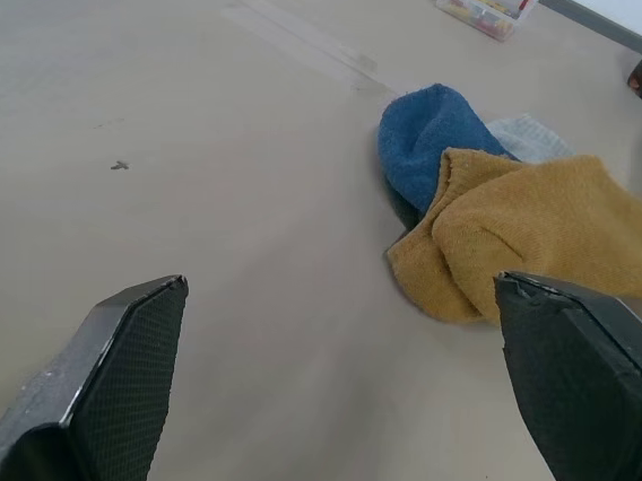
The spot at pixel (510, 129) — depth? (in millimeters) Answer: roughly 330 millimeters
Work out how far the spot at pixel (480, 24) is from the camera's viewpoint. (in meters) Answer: roughly 0.488 meters
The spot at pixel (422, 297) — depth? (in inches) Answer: roughly 8.5 inches
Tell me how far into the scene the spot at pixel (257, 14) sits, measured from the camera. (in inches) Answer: roughly 14.9 inches
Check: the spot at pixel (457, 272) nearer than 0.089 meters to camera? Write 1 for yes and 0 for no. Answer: 0
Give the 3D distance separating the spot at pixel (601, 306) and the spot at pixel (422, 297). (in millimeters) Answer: roughly 144 millimeters
